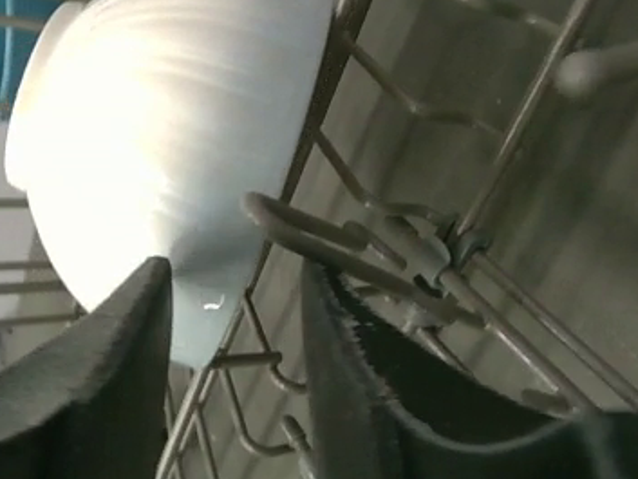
* **farther item, the surface at column 523, row 311 vs the surface at column 234, row 461:** surface at column 234, row 461
* **the surface at column 373, row 411 distance to camera (cm):** 7.6
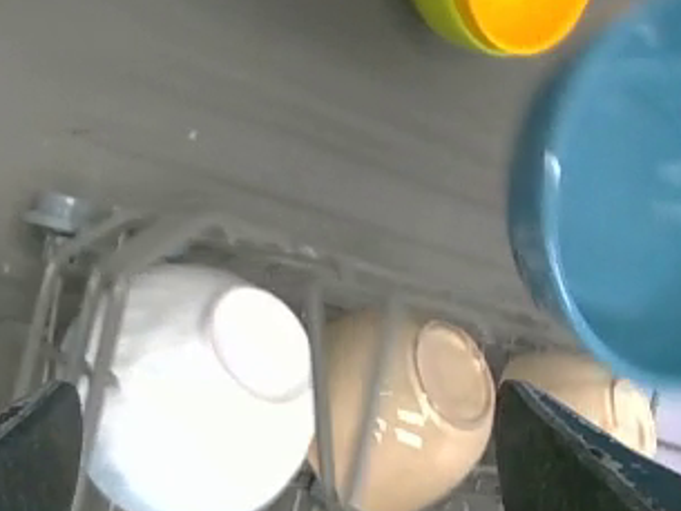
* **farther item, the surface at column 266, row 92 vs the surface at column 429, row 275:** surface at column 429, row 275
* **the surface at column 318, row 458 distance to camera (cm):** 43.2
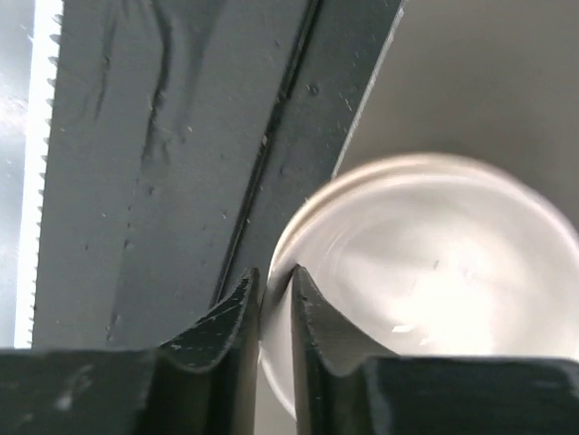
* **farther item, the surface at column 431, row 297 vs the surface at column 124, row 326:** surface at column 124, row 326
* **the surface at column 94, row 79 distance to camera (cm):** 19.7
